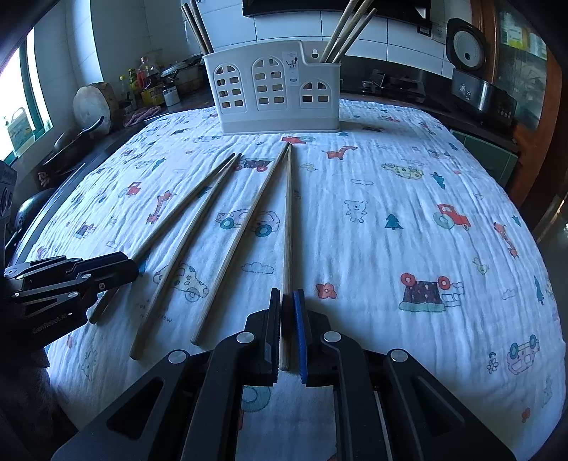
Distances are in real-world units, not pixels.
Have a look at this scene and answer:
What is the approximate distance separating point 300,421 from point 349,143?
292 mm

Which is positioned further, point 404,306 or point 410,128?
point 410,128

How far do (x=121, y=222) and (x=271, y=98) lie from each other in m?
0.252

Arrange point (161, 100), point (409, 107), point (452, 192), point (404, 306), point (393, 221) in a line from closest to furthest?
1. point (404, 306)
2. point (393, 221)
3. point (452, 192)
4. point (409, 107)
5. point (161, 100)

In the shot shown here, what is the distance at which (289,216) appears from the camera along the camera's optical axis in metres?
0.172

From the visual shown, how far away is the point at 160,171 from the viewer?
26.1 cm

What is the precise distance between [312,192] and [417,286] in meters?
0.120

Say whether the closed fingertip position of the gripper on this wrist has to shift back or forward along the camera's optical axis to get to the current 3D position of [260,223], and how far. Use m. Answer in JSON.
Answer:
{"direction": "forward", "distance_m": 0.044}

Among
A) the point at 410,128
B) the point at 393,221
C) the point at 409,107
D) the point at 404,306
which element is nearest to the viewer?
the point at 404,306

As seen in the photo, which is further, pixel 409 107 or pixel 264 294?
pixel 409 107

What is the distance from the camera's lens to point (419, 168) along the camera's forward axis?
21.4 cm

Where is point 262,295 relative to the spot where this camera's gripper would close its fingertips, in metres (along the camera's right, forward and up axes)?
(-0.014, 0.003, 0.003)

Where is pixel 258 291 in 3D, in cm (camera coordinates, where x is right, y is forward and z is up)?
(-1.5, 13.4, -3.1)

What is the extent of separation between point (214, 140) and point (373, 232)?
0.914 ft

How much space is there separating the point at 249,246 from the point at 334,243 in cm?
6.1

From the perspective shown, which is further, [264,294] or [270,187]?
[270,187]

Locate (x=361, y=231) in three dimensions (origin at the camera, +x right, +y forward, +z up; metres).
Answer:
(0.060, 0.159, 0.008)

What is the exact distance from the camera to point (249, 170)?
0.226 metres

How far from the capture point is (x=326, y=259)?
0.479ft

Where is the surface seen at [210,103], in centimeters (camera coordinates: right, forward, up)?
(-21.8, 53.6, 41.5)

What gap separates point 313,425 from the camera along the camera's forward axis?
80 millimetres

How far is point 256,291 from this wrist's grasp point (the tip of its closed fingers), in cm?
1.9

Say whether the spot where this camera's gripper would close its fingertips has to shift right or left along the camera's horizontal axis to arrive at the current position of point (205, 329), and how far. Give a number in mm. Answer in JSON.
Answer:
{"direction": "left", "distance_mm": 48}

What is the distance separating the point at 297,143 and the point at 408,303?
229 mm

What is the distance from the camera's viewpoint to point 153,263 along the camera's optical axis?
157 millimetres

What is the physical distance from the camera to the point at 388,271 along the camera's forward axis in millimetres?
135

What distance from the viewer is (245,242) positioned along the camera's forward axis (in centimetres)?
16.2
